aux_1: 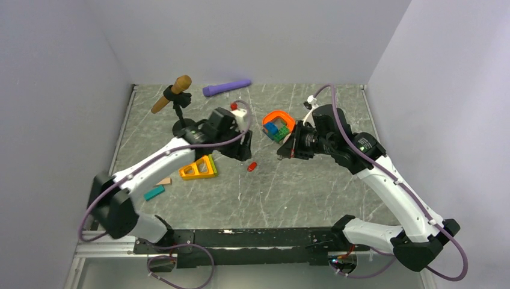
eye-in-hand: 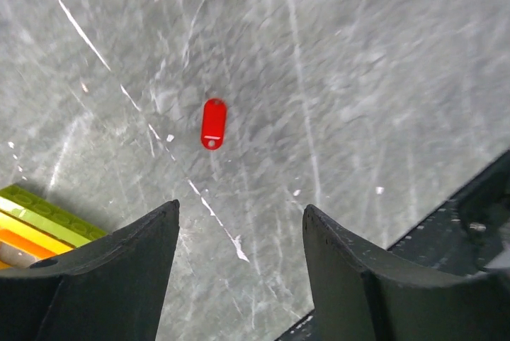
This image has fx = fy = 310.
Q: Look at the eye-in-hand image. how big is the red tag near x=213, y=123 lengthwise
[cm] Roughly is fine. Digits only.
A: 5
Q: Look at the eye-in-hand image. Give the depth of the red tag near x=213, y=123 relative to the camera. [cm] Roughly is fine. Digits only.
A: 29
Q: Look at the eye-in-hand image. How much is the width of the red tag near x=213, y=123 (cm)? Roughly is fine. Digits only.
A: 2
